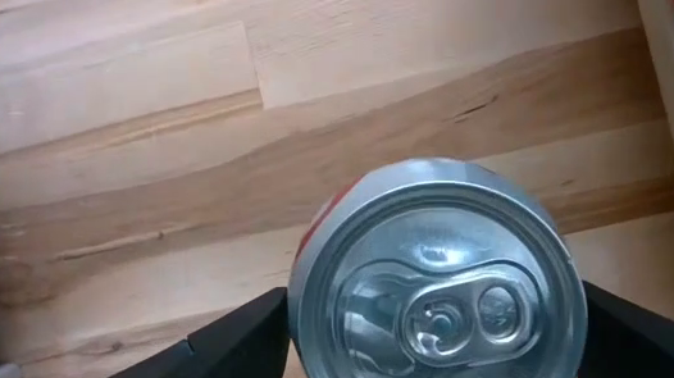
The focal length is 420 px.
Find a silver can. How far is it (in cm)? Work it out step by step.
Pixel: (437, 301)
Endpoints: (304, 364), (570, 257)
Span in pixels = sqrt((570 - 304)**2 + (364 - 257)**2) = 287 px
Actual span ~ 6.1 cm
Distance = focal length * actual span / span in pixels = 420 * 6.1 / 287 = 8.9 cm
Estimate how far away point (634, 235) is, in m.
0.20
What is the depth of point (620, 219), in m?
0.20
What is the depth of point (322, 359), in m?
0.09
